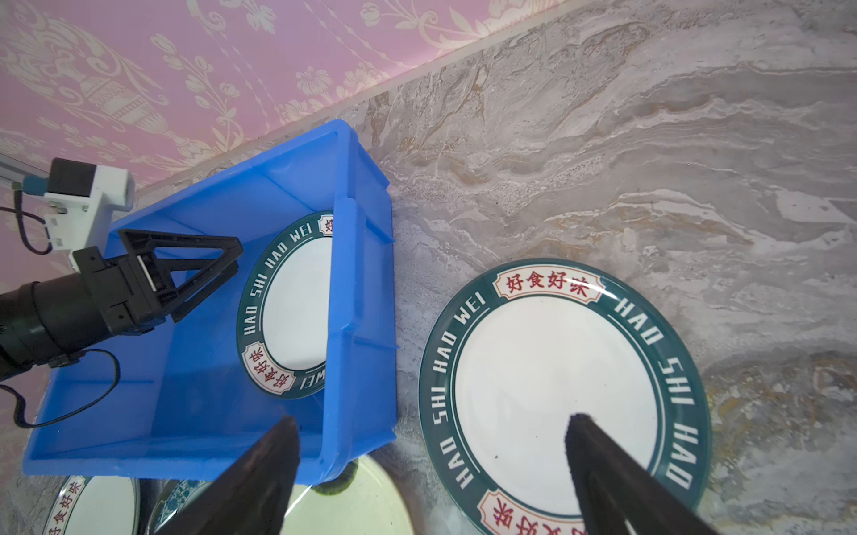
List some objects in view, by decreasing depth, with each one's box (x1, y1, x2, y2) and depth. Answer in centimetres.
blue plastic bin: [23, 120, 397, 485], 35.2 cm
white plate green rim: [236, 211, 333, 399], 28.6 cm
white plate green rim: [419, 259, 711, 535], 20.8 cm

